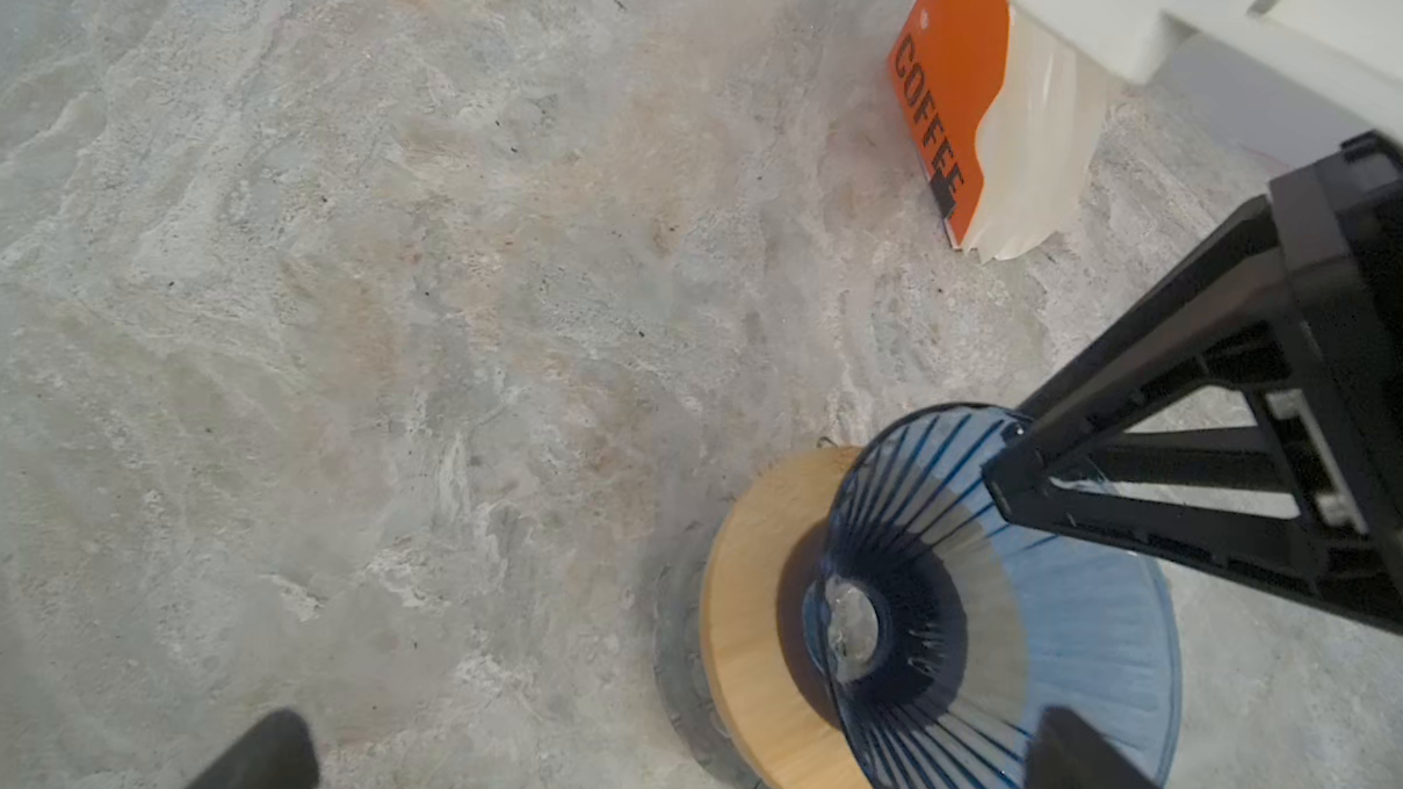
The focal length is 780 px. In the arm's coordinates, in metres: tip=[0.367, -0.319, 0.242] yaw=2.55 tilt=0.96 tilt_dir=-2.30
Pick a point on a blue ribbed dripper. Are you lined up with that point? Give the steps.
Blue ribbed dripper: at (963, 625)
Where the gripper would land if lowered vertically: (545, 743)
Offset right in the image ≈ 0.108 m
Offset up in the image ≈ 0.026 m
Image right, in the arm's axes = (cos(yaw), sin(yaw)) = (cos(2.55), sin(2.55)) = (-0.830, 0.558)
Image up, in the arm's axes = (-sin(yaw), cos(yaw)) = (-0.558, -0.830)
Move = offset right * image right + offset up * image up = 0.108 * (-0.830, 0.558) + 0.026 * (-0.558, -0.830) = (-0.104, 0.039) m
New position = tip + move = (0.367, -0.319) + (-0.104, 0.039) = (0.263, -0.280) m
Length of the move = sqrt((-0.104)^2 + 0.039^2) = 0.111 m
Lined up (within 0.02 m)? 0.111 >= 0.02, so no
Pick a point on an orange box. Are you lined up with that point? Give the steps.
Orange box: at (948, 72)
Where the gripper would land if lowered vertically: (545, 743)
Offset right in the image ≈ 0.189 m
Offset up in the image ≈ 0.292 m
Image right, in the arm's axes = (cos(yaw), sin(yaw)) = (cos(2.55), sin(2.55)) = (-0.830, 0.558)
Image up, in the arm's axes = (-sin(yaw), cos(yaw)) = (-0.558, -0.830)
Move = offset right * image right + offset up * image up = 0.189 * (-0.830, 0.558) + 0.292 * (-0.558, -0.830) = (-0.320, -0.137) m
New position = tip + move = (0.367, -0.319) + (-0.320, -0.137) = (0.047, -0.456) m
Length of the move = sqrt((-0.320)^2 + (-0.137)^2) = 0.348 m
Lined up (within 0.02 m)? 0.348 >= 0.02, so no
